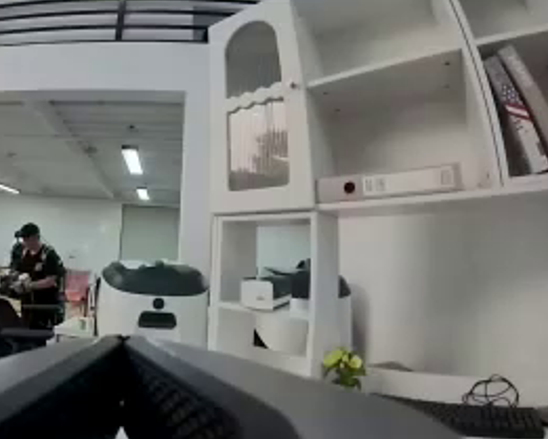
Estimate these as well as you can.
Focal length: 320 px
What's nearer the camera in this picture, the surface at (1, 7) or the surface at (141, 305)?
The surface at (141, 305), it seems.
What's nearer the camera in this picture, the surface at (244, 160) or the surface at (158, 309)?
The surface at (244, 160), it seems.
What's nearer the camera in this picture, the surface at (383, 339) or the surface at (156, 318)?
The surface at (156, 318), it seems.
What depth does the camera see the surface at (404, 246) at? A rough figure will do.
The surface at (404, 246) sits about 5 feet away.
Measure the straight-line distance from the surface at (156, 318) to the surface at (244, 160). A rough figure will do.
Roughly 3 feet.
